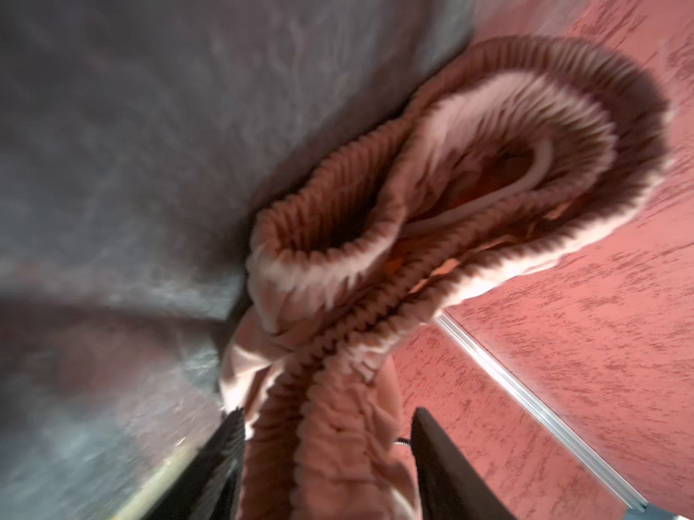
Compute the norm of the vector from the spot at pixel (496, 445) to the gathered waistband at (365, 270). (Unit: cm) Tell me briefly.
It's about 105.6 cm.
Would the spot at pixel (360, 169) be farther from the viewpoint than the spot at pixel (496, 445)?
No
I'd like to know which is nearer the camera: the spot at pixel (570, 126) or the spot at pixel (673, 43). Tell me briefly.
The spot at pixel (570, 126) is nearer the lens.
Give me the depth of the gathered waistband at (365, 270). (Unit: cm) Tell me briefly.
The camera is 7.3 cm from the gathered waistband at (365, 270).
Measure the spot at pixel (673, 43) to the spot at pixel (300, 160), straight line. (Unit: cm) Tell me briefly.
About 44.6 cm.
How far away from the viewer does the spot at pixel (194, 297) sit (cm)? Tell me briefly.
The spot at pixel (194, 297) sits about 6.5 cm away.
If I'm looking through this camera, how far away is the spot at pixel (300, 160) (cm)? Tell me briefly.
It's roughly 6.2 cm from the lens.
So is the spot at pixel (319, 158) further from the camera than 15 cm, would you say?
No
